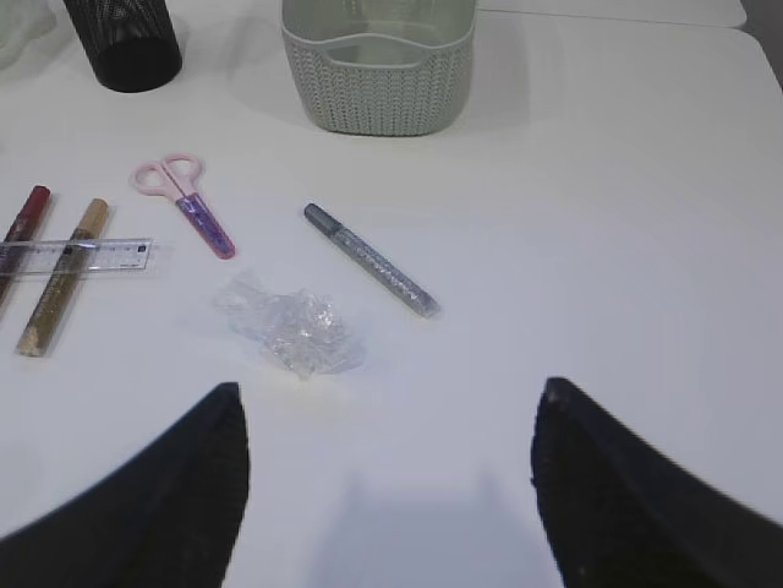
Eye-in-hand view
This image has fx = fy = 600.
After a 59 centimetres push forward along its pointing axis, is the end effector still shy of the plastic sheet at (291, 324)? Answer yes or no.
no
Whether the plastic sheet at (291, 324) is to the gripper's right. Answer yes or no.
no
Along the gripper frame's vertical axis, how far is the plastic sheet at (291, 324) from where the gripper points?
12.4 centimetres down
